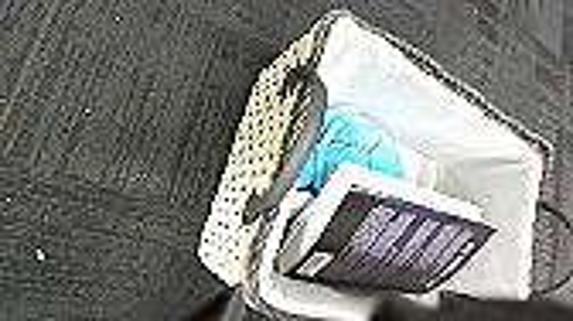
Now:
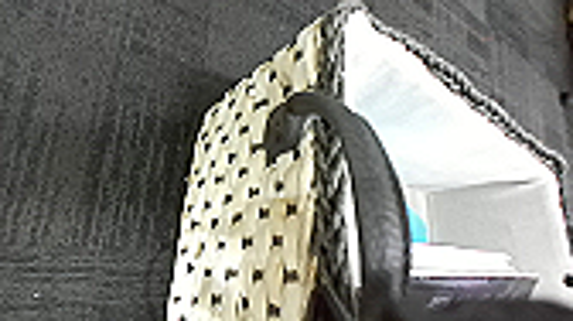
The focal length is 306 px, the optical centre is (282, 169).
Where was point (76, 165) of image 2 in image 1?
[171, 138]
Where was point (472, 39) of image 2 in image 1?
[541, 70]
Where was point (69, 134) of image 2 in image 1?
[170, 115]
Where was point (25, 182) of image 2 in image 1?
[137, 145]
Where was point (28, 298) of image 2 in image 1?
[127, 229]
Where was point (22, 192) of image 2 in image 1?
[134, 152]
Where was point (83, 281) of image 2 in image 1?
[163, 226]
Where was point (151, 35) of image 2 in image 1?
[237, 47]
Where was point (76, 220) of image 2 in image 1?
[166, 179]
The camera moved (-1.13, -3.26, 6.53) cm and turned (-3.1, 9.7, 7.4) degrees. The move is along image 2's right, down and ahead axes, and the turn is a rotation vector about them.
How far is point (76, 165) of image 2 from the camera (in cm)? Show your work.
In image 1: (171, 138)
Lens distortion: small
Without the rotation = (171, 138) rotated by (3.1, -9.7, -7.4) degrees = (103, 137)
Disparity in y = 137 - 165 = -28 px
Pixels from centre = 137 - 169 = -32 px
Depth = (focal length * move down - pixels from centre * move ahead) / disparity = (306 * (-3.26) - (-32) * 6.53) / (-28) = (-997.56 - (-208.96)) / (-28) = -788.6 / (-28) = 28.2 cm
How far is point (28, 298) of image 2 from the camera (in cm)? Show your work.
In image 1: (127, 229)
Lens distortion: small
Without the rotation = (127, 229) rotated by (3.1, -9.7, -7.4) degrees = (67, 242)
Disparity in y = 242 - 298 = -56 px
Pixels from centre = 242 - 169 = 73 px
Depth = (focal length * move down - pixels from centre * move ahead) / disparity = (306 * (-3.26) - 73 * 6.53) / (-56) = (-997.56 - 476.69) / (-56) = -1474.25 / (-56) = 26.3 cm
